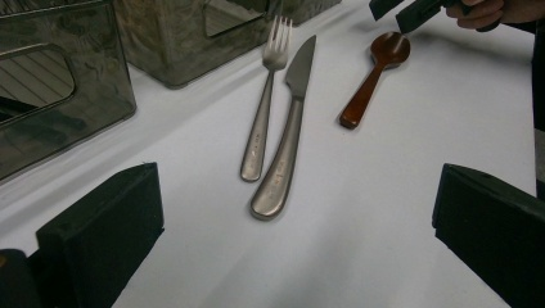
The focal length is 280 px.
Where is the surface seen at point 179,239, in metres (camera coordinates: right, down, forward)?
(-0.048, 0.043, 0.142)

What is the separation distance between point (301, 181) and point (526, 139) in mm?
217

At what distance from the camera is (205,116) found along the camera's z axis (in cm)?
20.7

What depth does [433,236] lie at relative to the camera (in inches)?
6.45

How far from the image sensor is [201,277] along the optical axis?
5.16 inches

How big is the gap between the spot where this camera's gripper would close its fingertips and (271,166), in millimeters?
66

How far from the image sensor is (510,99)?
286mm

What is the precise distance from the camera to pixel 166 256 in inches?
5.33

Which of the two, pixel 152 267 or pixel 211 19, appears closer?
pixel 152 267

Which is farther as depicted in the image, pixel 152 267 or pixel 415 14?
pixel 415 14

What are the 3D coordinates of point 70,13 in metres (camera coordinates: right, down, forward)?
(-0.098, -0.068, 0.134)

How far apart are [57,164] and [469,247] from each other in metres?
0.200

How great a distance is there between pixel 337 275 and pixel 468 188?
0.086m

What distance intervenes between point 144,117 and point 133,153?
0.034m

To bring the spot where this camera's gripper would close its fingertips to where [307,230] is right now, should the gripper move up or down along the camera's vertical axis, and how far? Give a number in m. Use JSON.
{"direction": "down", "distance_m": 0.035}

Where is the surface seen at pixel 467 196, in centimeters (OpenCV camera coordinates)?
(5.4, 1.2, 7.6)

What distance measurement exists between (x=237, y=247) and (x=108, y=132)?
0.116 meters

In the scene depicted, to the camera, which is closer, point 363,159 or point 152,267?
point 152,267

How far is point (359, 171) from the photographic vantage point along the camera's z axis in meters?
0.191

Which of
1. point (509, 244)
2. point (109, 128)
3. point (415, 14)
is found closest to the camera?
point (509, 244)

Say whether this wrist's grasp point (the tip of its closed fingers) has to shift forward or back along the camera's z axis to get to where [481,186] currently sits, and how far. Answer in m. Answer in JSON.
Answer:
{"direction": "back", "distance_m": 0.041}

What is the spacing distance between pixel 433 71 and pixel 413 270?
0.791 feet

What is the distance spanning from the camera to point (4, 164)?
0.144 meters

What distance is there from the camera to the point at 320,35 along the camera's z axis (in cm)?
32.6

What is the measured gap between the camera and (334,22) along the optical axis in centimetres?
35.6

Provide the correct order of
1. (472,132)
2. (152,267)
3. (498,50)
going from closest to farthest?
(152,267) < (472,132) < (498,50)

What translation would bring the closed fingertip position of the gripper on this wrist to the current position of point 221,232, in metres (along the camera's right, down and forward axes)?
(-0.037, 0.034, 0.034)
